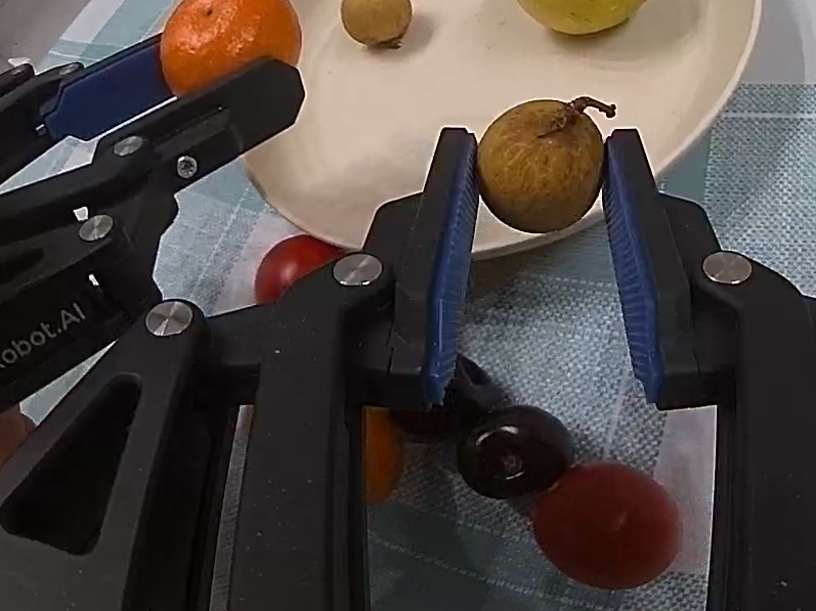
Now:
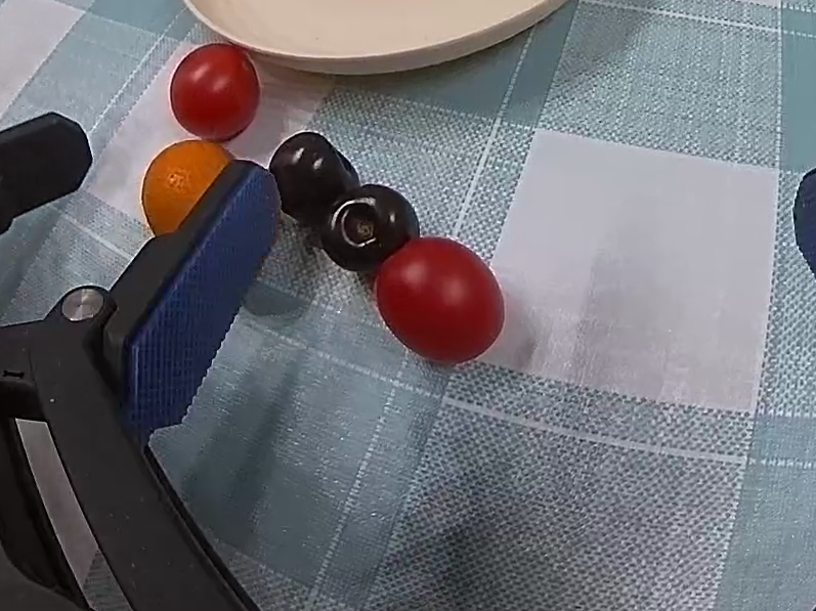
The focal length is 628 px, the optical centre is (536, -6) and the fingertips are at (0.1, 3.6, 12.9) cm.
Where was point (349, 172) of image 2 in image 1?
[480, 382]
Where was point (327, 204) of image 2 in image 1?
[461, 427]
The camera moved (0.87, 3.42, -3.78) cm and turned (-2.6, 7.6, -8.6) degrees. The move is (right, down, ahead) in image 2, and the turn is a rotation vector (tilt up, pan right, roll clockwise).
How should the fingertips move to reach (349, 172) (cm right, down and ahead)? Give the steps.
Same point in image 1: (480, 382)
Lens distortion: too large to triangulate
Depth ≈ 16.8 cm
Right of the camera ≈ -5.3 cm
Down from the camera ≈ 5.1 cm
Offset = (right, down, depth) − fingertips = (-5.3, 5.1, 16.8) − (0.1, 3.6, 12.9) = (-5.4, 1.5, 3.9) cm
Would the fingertips close on that exact spot? no
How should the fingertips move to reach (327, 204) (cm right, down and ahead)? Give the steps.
Same point in image 1: (461, 427)
Lens distortion: too large to triangulate
Depth ≈ 15.9 cm
Right of the camera ≈ -5.8 cm
Down from the camera ≈ 5.8 cm
Offset = (right, down, depth) − fingertips = (-5.8, 5.8, 15.9) − (0.1, 3.6, 12.9) = (-5.9, 2.2, 3.0) cm
Would the fingertips close on that exact spot? no
